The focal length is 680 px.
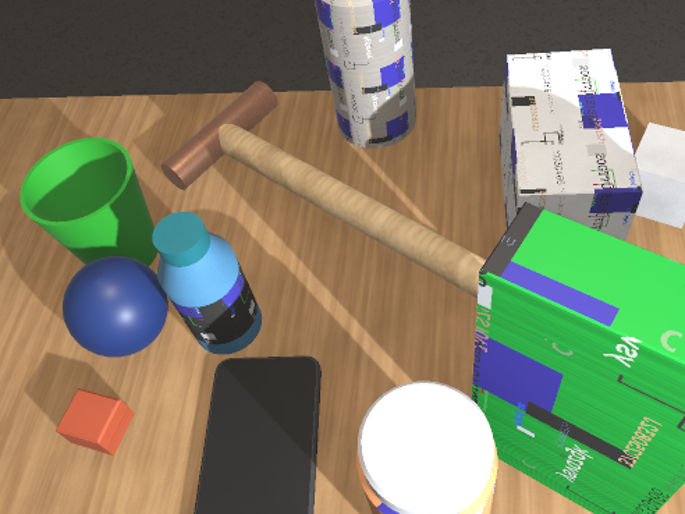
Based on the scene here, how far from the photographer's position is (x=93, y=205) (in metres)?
0.51

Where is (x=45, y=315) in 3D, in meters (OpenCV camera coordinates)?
(-0.217, 0.043, 0.492)

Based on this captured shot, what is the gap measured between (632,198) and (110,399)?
0.34 meters

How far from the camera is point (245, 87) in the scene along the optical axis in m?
1.81

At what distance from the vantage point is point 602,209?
40.4 cm

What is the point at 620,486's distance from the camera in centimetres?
32.0

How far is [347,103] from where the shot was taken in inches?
19.85

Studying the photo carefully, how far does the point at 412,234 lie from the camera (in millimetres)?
458

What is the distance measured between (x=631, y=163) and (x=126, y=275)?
1.029ft

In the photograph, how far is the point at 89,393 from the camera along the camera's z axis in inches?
16.61

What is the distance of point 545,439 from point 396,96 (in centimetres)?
27.2

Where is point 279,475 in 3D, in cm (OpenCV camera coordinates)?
(-3.7, 12.7, 39.4)

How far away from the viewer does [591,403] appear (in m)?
0.28

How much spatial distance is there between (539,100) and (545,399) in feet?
0.72

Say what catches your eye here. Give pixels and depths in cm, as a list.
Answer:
- cup (82,191): 49.4 cm
- bottle (206,284): 39.2 cm
- box (568,139): 41.7 cm
- jar (428,470): 29.1 cm
